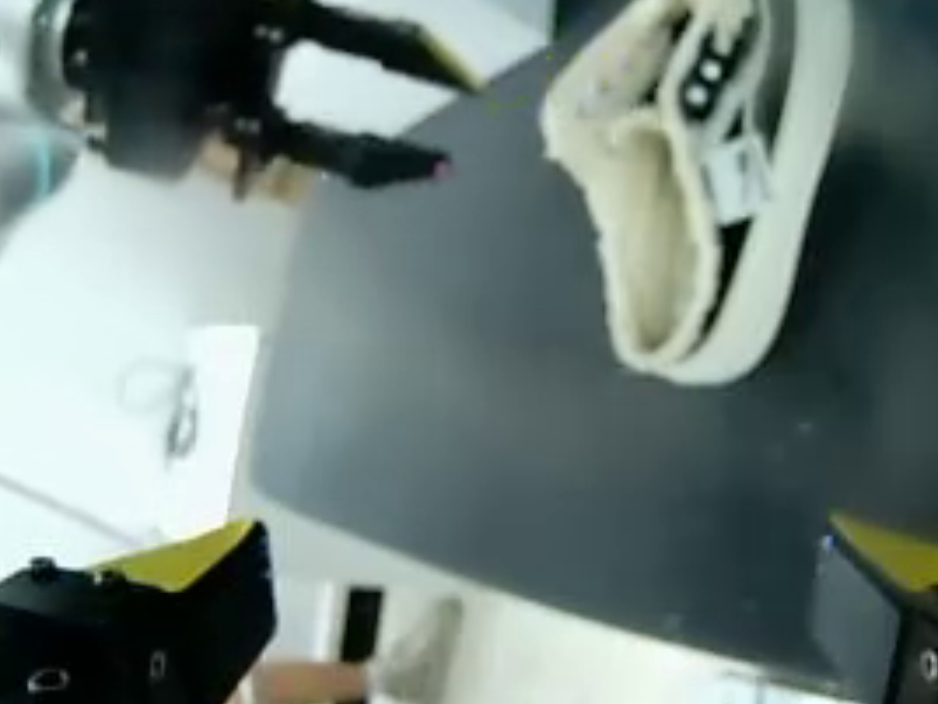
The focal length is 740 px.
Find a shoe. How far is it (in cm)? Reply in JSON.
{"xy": [708, 141], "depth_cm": 31.5}
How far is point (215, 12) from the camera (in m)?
0.276
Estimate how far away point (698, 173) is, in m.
0.311
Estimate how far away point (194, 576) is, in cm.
8.4
